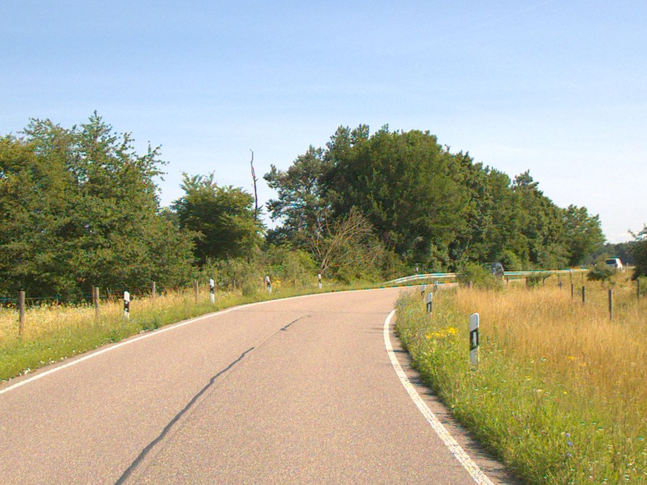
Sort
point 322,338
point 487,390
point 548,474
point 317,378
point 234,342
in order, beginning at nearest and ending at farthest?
1. point 548,474
2. point 487,390
3. point 317,378
4. point 234,342
5. point 322,338

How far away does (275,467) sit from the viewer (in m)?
7.38

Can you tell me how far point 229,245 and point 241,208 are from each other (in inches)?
93.1

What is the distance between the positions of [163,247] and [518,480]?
1866 inches

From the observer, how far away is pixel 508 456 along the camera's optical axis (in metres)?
7.84

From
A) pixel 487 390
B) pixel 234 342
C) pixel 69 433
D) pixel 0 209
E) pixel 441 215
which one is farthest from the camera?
pixel 441 215

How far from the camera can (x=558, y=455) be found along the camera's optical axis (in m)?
6.87

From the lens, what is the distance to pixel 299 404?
1084 centimetres

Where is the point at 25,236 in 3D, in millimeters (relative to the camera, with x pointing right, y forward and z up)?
(-16186, 50446, 319)

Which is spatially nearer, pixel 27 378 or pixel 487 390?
pixel 487 390

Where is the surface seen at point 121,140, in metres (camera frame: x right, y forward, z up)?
(-11.76, 54.32, 5.66)

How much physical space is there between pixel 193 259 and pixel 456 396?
4798 centimetres

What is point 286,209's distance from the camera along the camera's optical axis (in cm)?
7872

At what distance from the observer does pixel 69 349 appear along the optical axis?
1664 centimetres

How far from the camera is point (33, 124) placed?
53129mm

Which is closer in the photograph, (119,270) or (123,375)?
(123,375)

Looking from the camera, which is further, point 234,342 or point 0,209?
point 0,209

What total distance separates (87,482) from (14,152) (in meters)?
46.0

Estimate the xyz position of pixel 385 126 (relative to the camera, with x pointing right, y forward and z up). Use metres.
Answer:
(5.12, 78.85, 9.20)

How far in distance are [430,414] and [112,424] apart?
11.3 ft

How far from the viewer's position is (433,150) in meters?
79.7

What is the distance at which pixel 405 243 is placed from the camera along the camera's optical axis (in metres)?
76.8

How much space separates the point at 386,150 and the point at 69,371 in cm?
6442
